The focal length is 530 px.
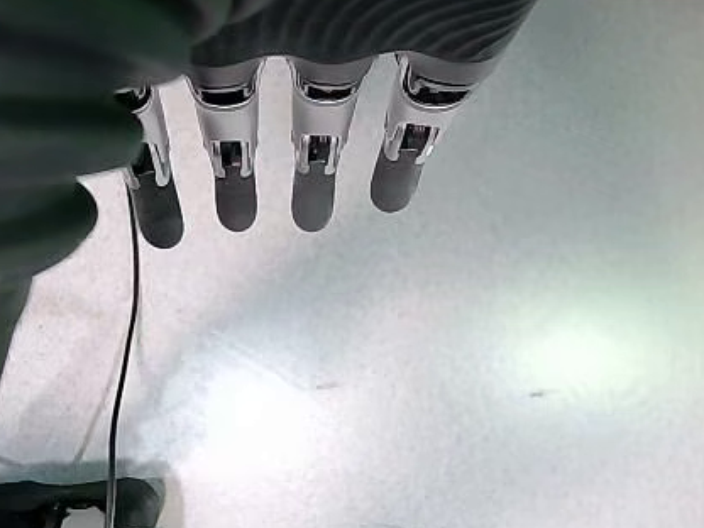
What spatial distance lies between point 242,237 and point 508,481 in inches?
16.40

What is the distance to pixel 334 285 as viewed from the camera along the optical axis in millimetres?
595

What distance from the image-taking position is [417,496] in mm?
586

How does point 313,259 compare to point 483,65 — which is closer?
point 483,65

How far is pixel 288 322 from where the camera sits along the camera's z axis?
1.857ft

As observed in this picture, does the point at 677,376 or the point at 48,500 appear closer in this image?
the point at 48,500

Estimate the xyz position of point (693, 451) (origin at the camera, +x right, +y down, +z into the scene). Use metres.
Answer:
(0.437, 0.246, 0.749)

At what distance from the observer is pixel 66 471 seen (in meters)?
0.440

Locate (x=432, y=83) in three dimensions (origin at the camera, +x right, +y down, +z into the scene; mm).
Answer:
(15, -34, 114)

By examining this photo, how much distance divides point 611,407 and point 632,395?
3.5 cm

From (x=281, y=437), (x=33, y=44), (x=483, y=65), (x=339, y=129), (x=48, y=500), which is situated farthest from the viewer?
(x=281, y=437)

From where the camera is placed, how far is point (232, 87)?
0.122 metres

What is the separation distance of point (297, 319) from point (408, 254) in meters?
0.155

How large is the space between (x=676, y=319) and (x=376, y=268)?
1.394 feet

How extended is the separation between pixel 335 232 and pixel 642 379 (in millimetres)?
442

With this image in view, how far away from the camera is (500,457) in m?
0.636

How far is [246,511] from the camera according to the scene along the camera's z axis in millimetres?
507

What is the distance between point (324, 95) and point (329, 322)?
0.453m

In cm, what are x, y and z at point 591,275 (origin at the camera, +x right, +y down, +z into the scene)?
(29.2, 1.8, 73.3)

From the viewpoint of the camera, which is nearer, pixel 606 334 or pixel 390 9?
pixel 390 9

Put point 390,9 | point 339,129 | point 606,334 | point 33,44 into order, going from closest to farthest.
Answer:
1. point 33,44
2. point 390,9
3. point 339,129
4. point 606,334

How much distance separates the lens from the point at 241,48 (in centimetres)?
7.9

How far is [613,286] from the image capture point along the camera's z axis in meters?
0.744
